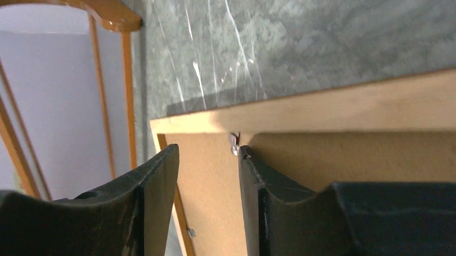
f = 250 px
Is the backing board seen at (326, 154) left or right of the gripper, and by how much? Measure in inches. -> right by 2.1 inches
